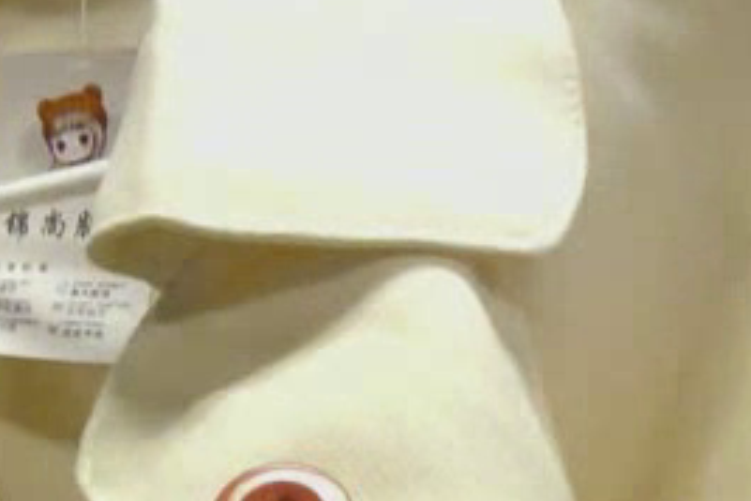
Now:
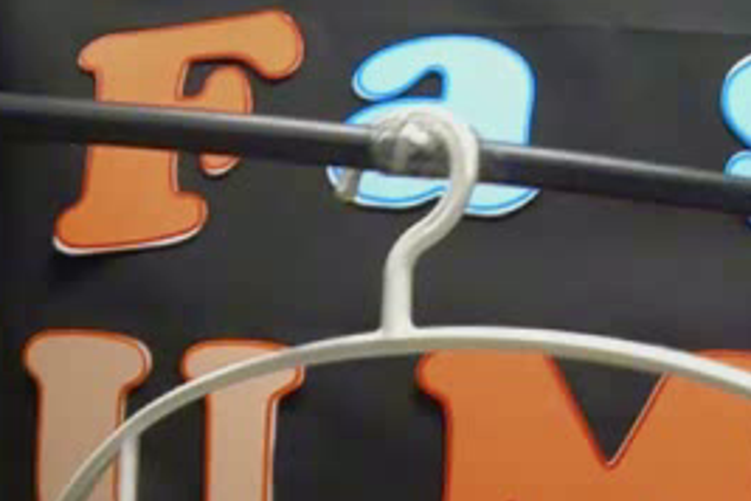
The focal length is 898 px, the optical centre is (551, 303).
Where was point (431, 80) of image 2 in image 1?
out of view
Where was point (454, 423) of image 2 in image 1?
hidden
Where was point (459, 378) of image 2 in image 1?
hidden
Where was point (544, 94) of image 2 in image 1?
out of view
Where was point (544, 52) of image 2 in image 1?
out of view
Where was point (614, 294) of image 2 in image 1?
hidden
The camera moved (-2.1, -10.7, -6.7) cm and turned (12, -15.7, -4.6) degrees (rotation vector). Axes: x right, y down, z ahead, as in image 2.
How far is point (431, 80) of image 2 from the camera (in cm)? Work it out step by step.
In image 1: out of view, so can't triangulate
Estimated depth ≈ 100.6 cm
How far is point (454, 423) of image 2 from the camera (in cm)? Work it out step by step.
In image 1: hidden, so can't triangulate
Estimated depth ≈ 90.0 cm
